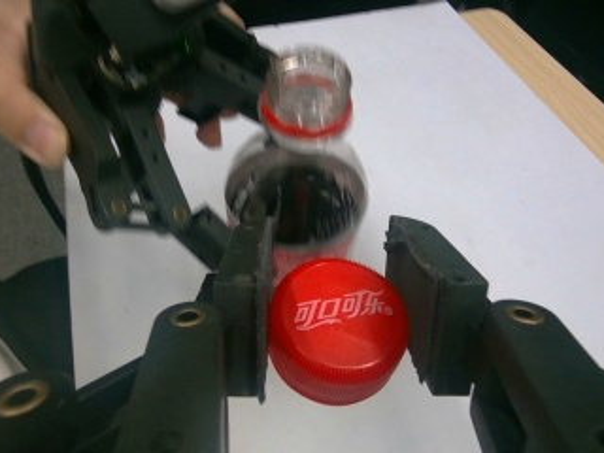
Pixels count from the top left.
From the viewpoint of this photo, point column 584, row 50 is 1334 mm away.
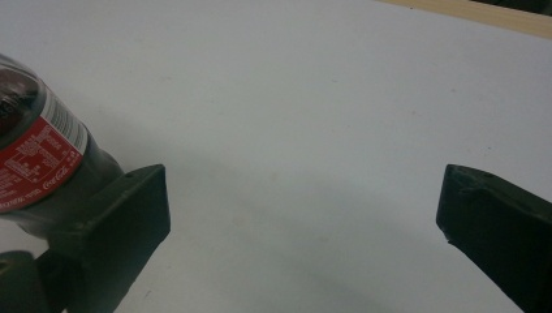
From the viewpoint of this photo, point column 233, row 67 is 282 mm away.
